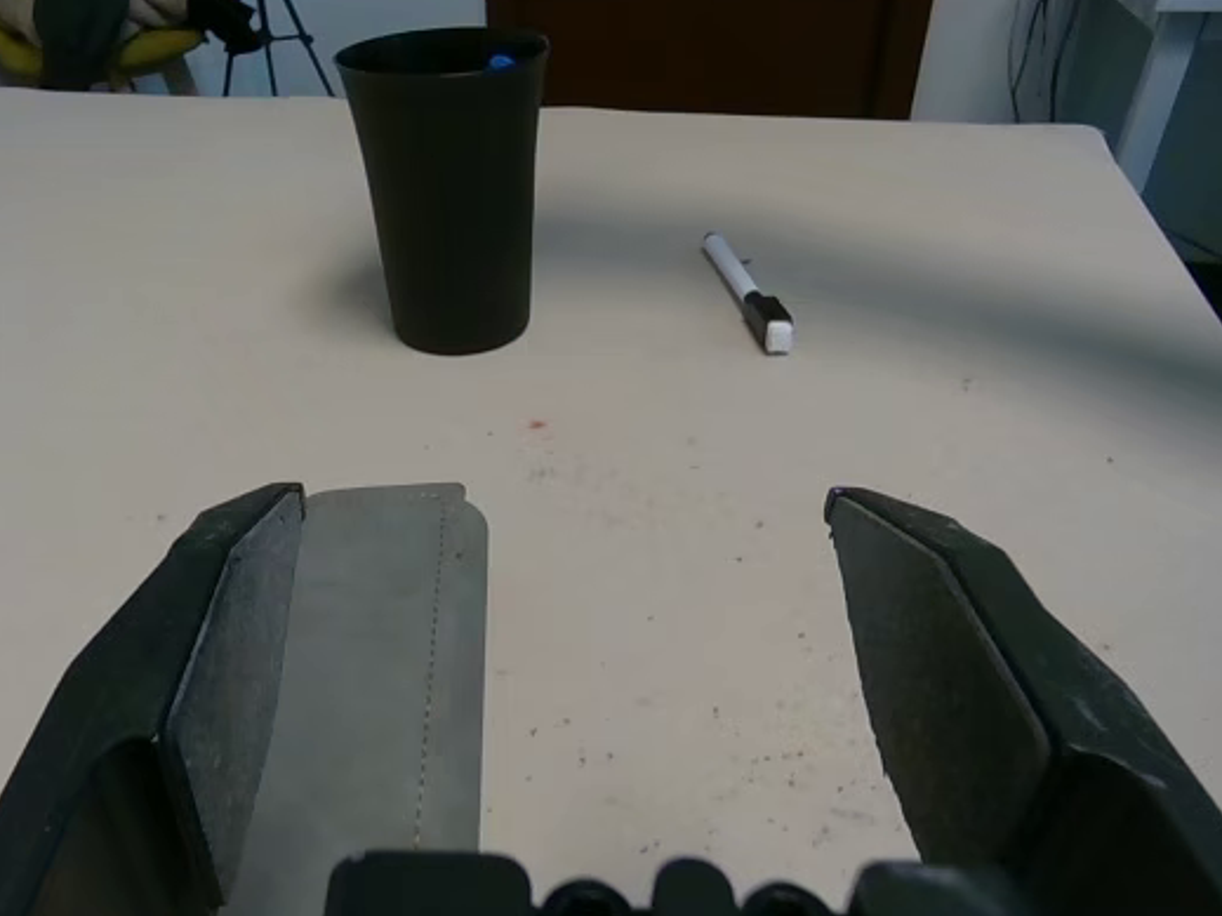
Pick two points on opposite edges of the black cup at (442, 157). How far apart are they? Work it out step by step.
True size ≈ 13.2 cm
Edge pixels: (442, 29), (442, 352)
Apparent size = 352 - 29 = 323 px
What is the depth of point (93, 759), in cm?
7.2
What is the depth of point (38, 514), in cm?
31.0
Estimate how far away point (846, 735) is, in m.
0.218
